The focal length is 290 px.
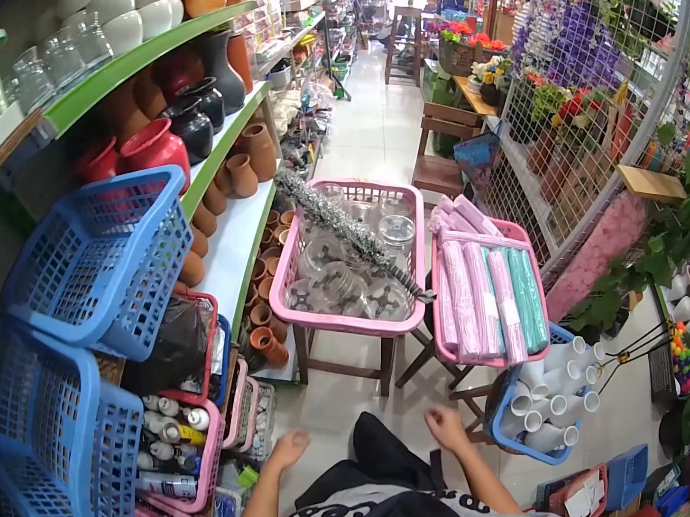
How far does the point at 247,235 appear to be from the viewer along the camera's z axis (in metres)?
1.015

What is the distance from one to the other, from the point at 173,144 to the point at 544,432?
1.176 m

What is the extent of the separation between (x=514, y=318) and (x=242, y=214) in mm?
997

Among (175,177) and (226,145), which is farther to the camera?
(226,145)

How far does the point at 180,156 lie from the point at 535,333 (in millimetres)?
900

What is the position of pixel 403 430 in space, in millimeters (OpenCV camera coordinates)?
(295, 872, 1263)

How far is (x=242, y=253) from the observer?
0.962 metres

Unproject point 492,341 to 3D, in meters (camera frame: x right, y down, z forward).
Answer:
(0.321, 0.183, 0.559)

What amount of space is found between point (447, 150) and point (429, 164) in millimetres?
583

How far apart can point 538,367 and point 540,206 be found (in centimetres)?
65.9

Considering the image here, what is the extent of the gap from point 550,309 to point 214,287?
1.169 meters

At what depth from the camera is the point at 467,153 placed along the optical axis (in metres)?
1.357

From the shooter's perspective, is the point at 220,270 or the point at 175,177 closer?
the point at 175,177

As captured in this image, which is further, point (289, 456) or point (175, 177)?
point (289, 456)

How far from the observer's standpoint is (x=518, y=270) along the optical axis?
0.685 m

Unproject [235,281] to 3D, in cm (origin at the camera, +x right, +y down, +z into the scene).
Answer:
(-35.6, 7.5, 89.8)

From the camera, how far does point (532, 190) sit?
40.93 inches

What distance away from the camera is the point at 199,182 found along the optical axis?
1.974 feet

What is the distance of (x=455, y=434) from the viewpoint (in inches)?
17.68

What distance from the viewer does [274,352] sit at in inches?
43.54

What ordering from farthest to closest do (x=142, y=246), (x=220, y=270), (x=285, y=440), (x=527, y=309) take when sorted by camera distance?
(x=220, y=270) → (x=527, y=309) → (x=285, y=440) → (x=142, y=246)

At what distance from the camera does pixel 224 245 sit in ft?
3.271

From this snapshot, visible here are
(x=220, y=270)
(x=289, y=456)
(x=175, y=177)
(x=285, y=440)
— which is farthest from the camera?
(x=220, y=270)
